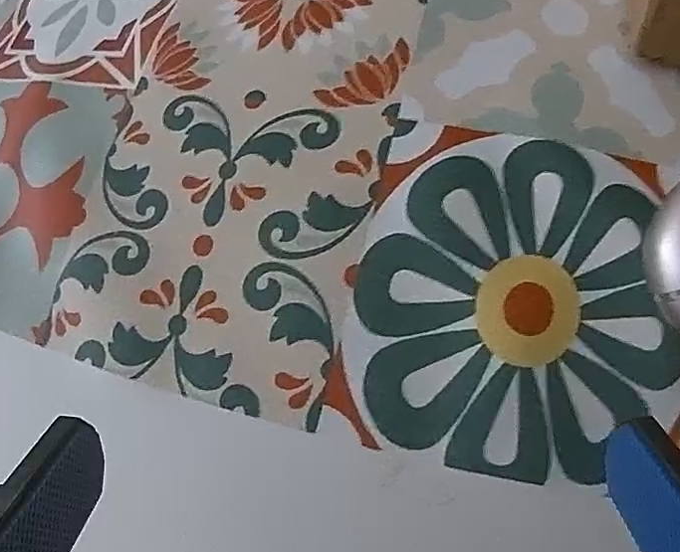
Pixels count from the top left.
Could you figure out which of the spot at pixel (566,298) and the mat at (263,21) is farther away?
The mat at (263,21) is further away.
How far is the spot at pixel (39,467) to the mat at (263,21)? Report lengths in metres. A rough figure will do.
Around 0.16 m.
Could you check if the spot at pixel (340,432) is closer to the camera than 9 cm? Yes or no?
no
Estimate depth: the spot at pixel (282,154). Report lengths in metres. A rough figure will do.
Estimated at 0.18 m.
